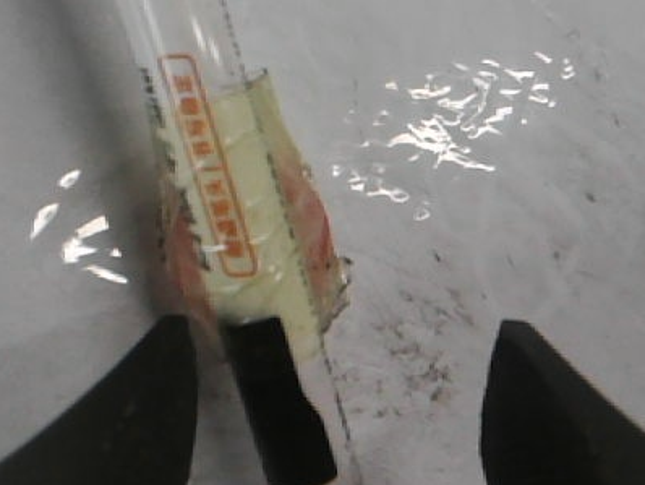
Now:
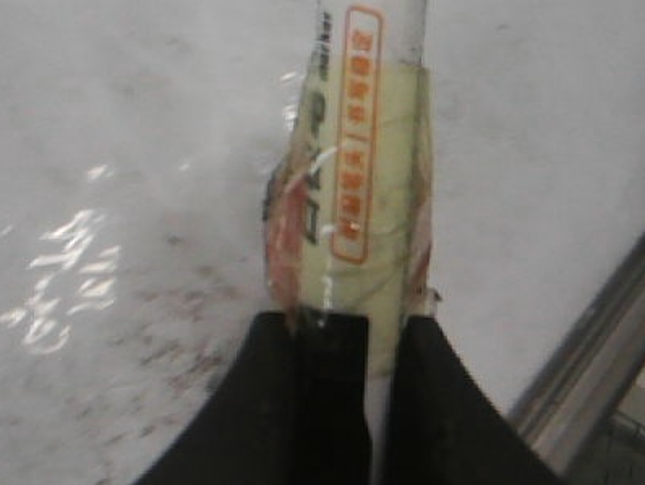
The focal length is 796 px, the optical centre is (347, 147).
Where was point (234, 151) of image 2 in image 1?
[496, 201]
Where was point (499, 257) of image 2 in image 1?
out of view
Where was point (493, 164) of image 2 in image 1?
out of view
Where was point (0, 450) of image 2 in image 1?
hidden
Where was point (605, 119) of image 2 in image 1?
out of view
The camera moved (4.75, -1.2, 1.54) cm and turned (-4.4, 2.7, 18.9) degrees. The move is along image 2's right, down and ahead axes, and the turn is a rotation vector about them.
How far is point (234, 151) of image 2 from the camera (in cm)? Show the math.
Same point in image 1: (496, 201)
Lens distortion: small
With the camera's turn undone = (496, 201) rotated by (4.4, -2.7, -18.9) degrees = (458, 96)
Parallax in x = 458 - 234 = 224 px
Pixels from centre = 458 - 347 = 111 px
Depth = (focal length * move right - pixels from centre * move ahead) / parallax = (796 * 4.75 - 111 * 1.54) / 224 = (3781 - 170.94) / 224 = 3610.06 / 224 = 16.1 cm
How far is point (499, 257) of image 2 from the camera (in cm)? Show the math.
Same point in image 1: out of view, so can't triangulate
Depth ≈ 19.2 cm
